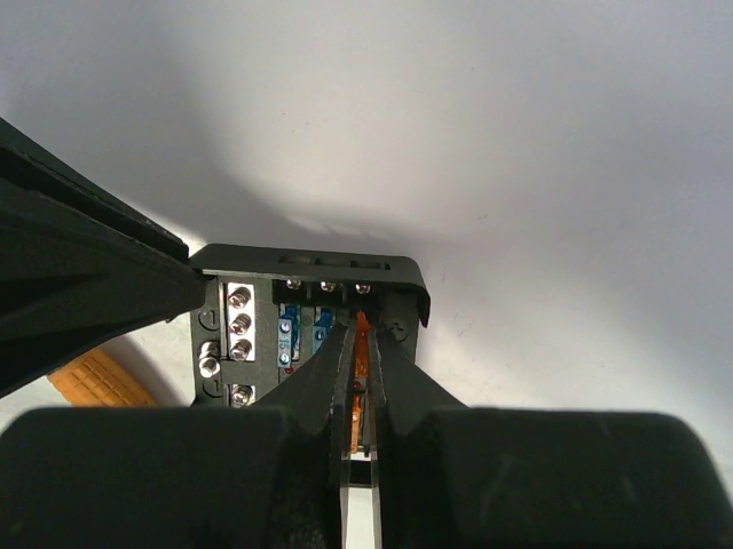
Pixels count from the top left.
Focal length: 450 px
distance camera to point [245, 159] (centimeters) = 17.0
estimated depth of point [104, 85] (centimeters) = 16.2
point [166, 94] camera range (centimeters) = 16.2
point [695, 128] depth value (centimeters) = 16.2
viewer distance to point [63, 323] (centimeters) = 12.7
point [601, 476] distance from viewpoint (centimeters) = 3.0
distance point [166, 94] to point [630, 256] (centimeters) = 18.8
